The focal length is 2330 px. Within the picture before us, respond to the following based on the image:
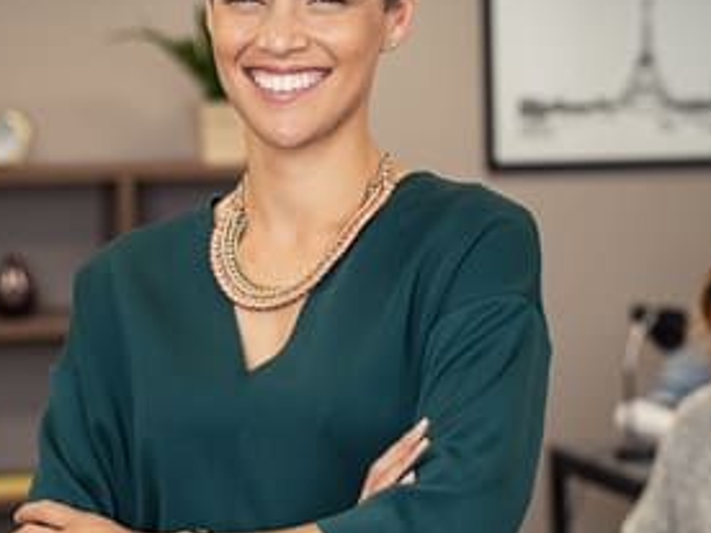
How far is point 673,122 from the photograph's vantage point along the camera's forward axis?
25.4ft

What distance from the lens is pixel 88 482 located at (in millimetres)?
2037

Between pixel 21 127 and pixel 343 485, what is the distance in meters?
5.40

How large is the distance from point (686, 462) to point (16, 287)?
133 inches

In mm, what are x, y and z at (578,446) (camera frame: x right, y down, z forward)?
(655, 530, 6859)

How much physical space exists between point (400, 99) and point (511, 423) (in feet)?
18.7

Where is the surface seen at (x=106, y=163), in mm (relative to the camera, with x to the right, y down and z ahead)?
(-775, -322, 7294)

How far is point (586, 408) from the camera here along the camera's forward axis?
7.71 m

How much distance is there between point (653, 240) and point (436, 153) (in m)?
0.79

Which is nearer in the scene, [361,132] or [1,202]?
[361,132]

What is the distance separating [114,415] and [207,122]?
5188 millimetres

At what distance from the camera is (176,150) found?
293 inches

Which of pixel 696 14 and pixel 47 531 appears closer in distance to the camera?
pixel 47 531

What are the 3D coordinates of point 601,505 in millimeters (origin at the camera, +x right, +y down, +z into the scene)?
(823, 802, 7814)

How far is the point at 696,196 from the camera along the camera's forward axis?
776cm

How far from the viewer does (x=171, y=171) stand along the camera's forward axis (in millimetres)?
7130

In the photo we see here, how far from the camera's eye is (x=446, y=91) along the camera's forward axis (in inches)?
299

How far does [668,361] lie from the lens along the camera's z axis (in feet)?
23.7

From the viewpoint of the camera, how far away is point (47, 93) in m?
7.37

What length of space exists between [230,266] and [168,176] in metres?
5.15
